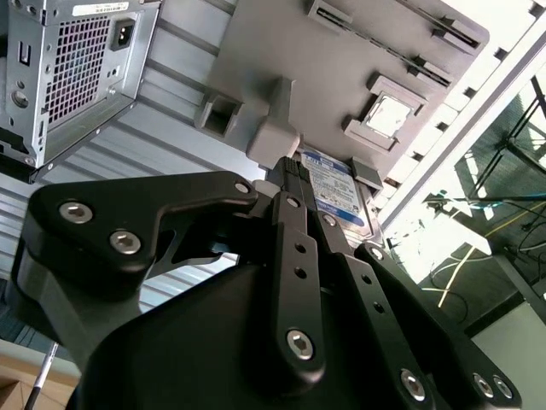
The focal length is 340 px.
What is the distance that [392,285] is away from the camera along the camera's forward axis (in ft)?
0.36

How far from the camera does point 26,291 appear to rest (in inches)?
3.00

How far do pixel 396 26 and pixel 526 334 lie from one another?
1790 mm

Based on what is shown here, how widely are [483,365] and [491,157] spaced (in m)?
1.41

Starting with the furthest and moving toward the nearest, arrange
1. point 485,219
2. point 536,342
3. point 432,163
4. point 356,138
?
1. point 536,342
2. point 485,219
3. point 432,163
4. point 356,138

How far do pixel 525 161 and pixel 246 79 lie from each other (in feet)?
3.87

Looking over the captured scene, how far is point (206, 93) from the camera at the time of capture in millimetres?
346

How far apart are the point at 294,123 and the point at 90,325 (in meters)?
0.32

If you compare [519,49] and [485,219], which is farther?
[485,219]

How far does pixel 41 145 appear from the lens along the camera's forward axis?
0.21 meters

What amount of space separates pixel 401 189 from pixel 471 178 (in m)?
1.09

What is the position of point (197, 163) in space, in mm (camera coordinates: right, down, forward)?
(-87, -46, 395)

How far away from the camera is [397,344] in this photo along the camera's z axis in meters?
0.07

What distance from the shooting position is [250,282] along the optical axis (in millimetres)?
84

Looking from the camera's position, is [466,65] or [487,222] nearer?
[466,65]

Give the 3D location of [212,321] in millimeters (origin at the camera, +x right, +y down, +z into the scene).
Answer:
(-12, 24, 68)

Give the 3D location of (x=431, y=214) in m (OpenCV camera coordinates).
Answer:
(0.656, 0.047, 1.383)

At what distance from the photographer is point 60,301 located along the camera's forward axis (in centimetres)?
6.8

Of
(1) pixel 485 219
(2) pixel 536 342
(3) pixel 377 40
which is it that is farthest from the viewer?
(2) pixel 536 342

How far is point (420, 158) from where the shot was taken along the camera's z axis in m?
0.38

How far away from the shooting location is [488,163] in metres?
1.26

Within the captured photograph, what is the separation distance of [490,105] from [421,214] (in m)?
1.13

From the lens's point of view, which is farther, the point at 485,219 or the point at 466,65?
the point at 485,219
